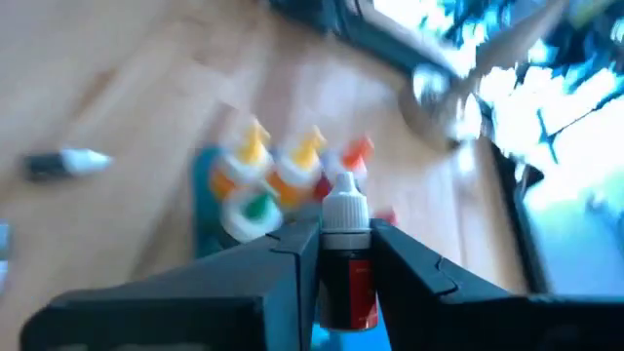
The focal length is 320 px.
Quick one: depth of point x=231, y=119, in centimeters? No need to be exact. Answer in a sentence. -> I'd say 31 centimeters.
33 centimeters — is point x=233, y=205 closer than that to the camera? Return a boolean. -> true
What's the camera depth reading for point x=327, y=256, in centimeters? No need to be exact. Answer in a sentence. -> Point x=327, y=256 sits about 10 centimeters away.
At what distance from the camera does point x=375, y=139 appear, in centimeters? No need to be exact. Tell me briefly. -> About 40 centimeters from the camera.
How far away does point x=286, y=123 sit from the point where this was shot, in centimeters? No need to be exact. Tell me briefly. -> Depth: 34 centimeters.
